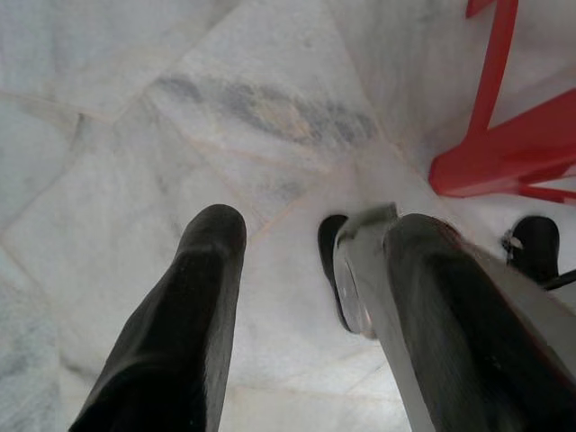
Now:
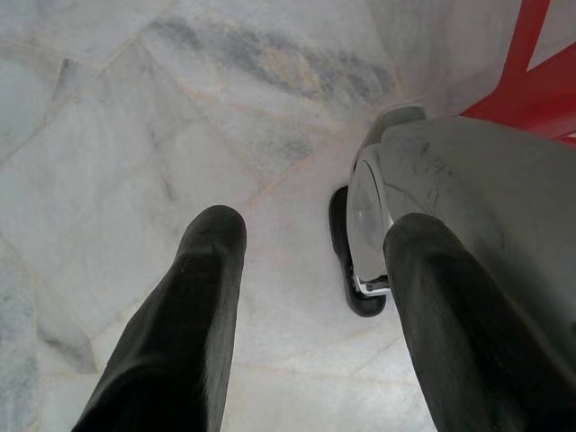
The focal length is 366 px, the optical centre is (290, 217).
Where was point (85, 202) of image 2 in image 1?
[101, 241]
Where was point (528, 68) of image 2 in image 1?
[489, 126]
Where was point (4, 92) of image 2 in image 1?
[27, 144]
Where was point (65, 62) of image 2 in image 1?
[80, 116]
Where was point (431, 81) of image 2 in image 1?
[410, 126]
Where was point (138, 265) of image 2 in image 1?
hidden
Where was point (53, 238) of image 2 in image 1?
[73, 274]
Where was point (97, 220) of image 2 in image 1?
[112, 257]
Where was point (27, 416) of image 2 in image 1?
out of view
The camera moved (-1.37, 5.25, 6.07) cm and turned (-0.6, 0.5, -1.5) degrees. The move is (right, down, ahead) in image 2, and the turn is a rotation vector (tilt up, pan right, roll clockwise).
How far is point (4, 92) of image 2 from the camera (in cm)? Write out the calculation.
In image 1: (27, 144)
Lens distortion: small
With the camera's turn undone = (27, 144) rotated by (0.6, -0.5, 1.5) degrees = (24, 133)
Shift in y = 133 - 92 = 41 px
Pixels from centre = 133 - 217 = -84 px
Depth = (focal length × move down - pixels from centre × move ahead) / shift = (366 × 5.25 - (-84) × 6.07) / 41 = (1921.5 - (-509.88)) / 41 = 2431.38 / 41 = 59.3 cm
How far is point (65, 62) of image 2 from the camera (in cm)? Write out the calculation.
In image 1: (80, 116)
Lens distortion: small
With the camera's turn undone = (80, 116) rotated by (0.6, -0.5, 1.5) degrees = (78, 106)
Shift in y = 106 - 62 = 44 px
Pixels from centre = 106 - 217 = -111 px
Depth = (focal length × move down - pixels from centre × move ahead) / shift = (366 × 5.25 - (-111) × 6.07) / 44 = (1921.5 - (-673.77)) / 44 = 2595.27 / 44 = 59.0 cm
